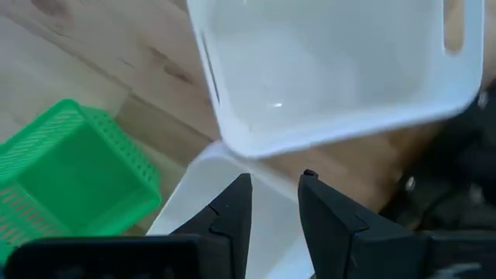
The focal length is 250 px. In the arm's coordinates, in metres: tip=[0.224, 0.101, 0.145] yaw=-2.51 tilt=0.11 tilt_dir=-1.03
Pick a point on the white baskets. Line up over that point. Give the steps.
White baskets: pixel (333, 70)
Spot straight below the gripper: (261, 120)
Offset right in the image: about 0.072 m
Offset up in the image: about 0.050 m
Image right, in the arm's axes = (cos(yaw), sin(yaw)) = (cos(-2.51), sin(-2.51)) = (-0.807, -0.590)
Image up, in the arm's axes = (-sin(yaw), cos(yaw)) = (0.590, -0.807)
Move = offset right * image right + offset up * image up = 0.072 * (-0.807, -0.590) + 0.050 * (0.590, -0.807) = (-0.029, -0.083) m
Goal = tip + move = (0.224, 0.101) + (-0.029, -0.083) = (0.195, 0.018) m
Distance to move = sqrt((-0.029)^2 + (-0.083)^2) = 0.088 m
Lined up already (within 0.02 m)? 0.088 >= 0.02, so no
